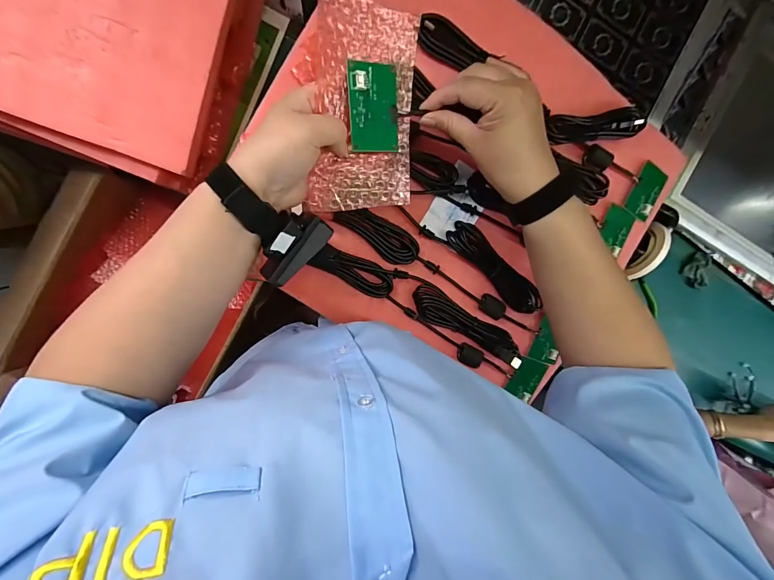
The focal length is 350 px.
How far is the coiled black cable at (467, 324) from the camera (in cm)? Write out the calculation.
Endpoints: (413, 293), (521, 360)
True size ≈ 16.2 cm
Size in the image = √((521 − 413)² + (360 − 293)²) = 127 px
Distance from the camera = focal length × true size / size in the image = 350 × 16.2 / 127 = 44.6 cm
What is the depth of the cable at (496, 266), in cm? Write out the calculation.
Endpoints: (454, 224), (539, 309)
True size ≈ 15.1 cm
Size in the image = √((539 − 454)² + (309 − 224)²) = 120 px
Distance from the camera = focal length × true size / size in the image = 350 × 15.1 / 120 = 44.0 cm
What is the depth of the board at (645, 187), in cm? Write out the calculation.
Endpoints: (658, 167), (633, 214)
True size ≈ 7.2 cm
Size in the image = √((658 − 633)² + (214 − 167)²) = 53 px
Distance from the camera = focal length × true size / size in the image = 350 × 7.2 / 53 = 47.5 cm
